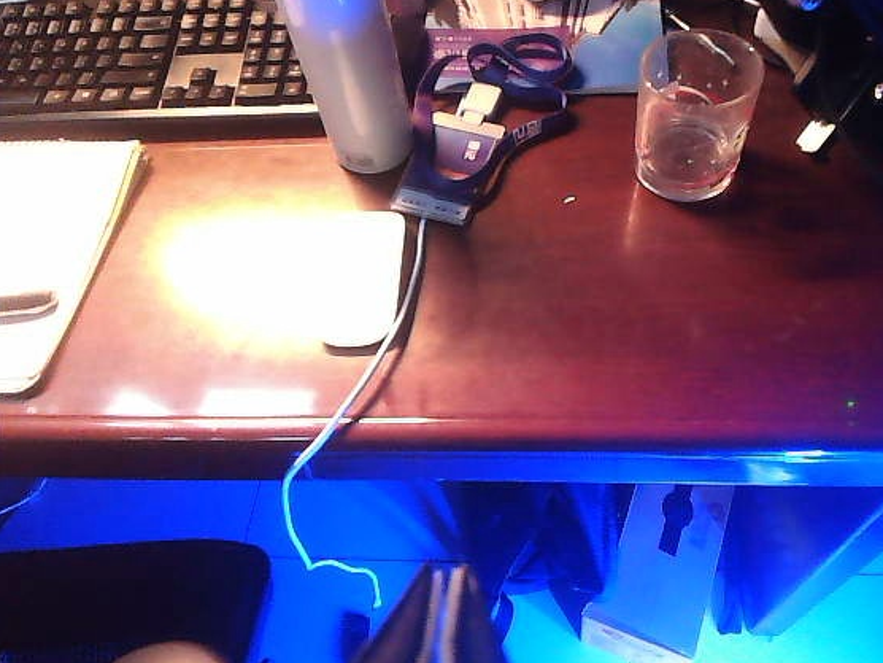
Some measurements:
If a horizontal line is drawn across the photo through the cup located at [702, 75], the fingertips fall below it.
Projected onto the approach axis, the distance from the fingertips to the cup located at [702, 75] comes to 42.9 cm.
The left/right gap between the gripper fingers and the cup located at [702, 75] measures 12.9 cm to the right.
